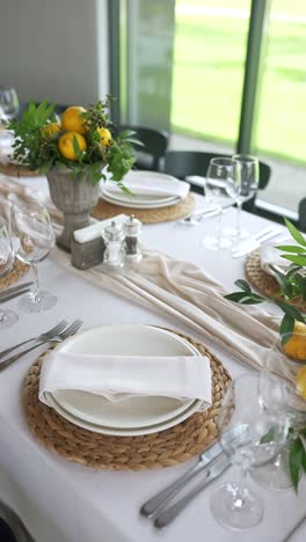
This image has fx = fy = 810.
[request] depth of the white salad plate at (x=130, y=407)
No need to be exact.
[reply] 138 cm.
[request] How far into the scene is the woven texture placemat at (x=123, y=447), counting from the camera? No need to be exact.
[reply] 131 cm.
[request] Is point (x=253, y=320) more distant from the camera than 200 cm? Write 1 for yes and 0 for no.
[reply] 0
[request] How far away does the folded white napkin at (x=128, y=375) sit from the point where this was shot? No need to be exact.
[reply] 141 cm.
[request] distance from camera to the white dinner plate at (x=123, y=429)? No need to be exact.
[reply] 133 cm.
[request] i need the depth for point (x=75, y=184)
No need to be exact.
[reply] 186 cm.
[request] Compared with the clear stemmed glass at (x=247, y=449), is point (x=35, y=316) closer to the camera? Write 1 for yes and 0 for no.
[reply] 0
